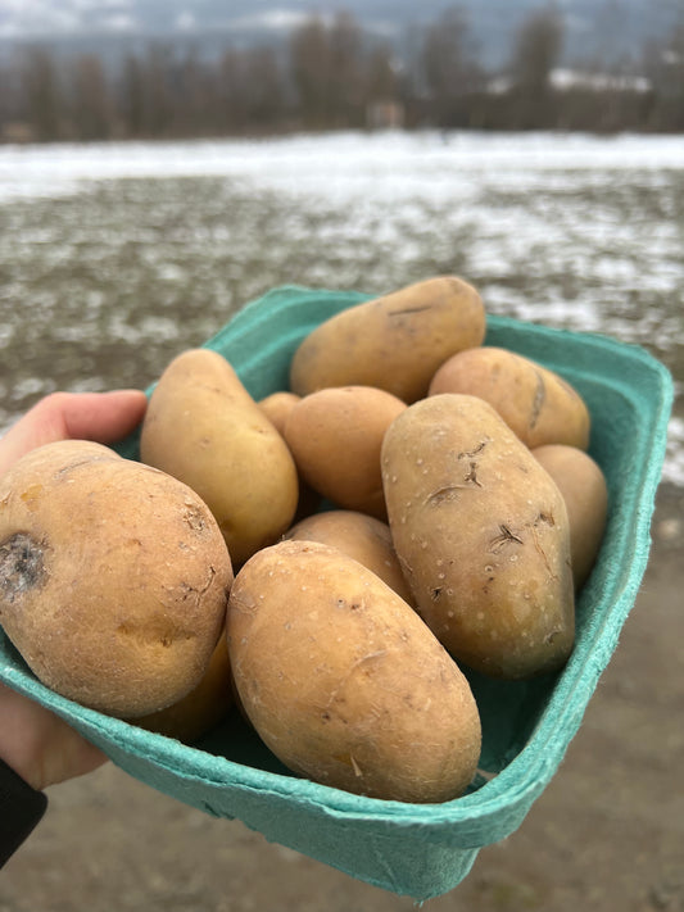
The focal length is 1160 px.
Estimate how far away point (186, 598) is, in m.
0.325
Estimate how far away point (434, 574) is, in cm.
35.1
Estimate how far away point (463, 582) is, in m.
0.347
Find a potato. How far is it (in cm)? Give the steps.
Pixel: (480, 538)
Opposite edges: (426, 399), (534, 674)
Size in pixels = √((534 - 426)² + (674 - 399)²) = 295 px
Real size ≈ 9.0 cm
Distance = focal length · real size / size in pixels = 1160 · 9.0 / 295 = 35.4 cm
